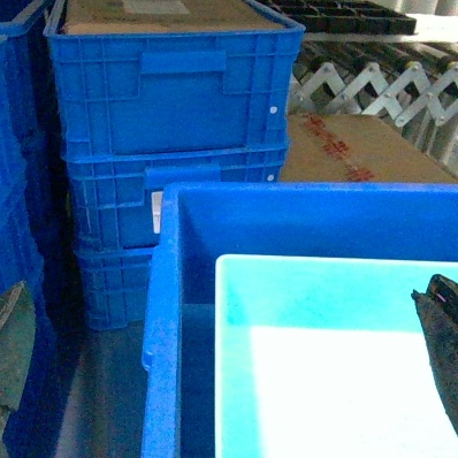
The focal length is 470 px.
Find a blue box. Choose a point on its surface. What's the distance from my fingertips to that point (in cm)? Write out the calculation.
Where the fingertips would meet: pixel (227, 301), depth ≈ 10.0 cm
Blue box: pixel (160, 92), depth ≈ 58.2 cm
Ahead = object depth − fingertip depth = 58.2 − 10.0 = 48.2 cm
Right of the fingertips ≈ -4.2 cm
Down from the fingertips ≈ -15.1 cm
Straight-line distance = √(ahead² + right² + down²) = √(48.2² + (-4.2)² + (-15.1)²) = 50.7 cm
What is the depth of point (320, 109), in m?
1.145
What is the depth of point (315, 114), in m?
1.112
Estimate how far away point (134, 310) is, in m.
0.743
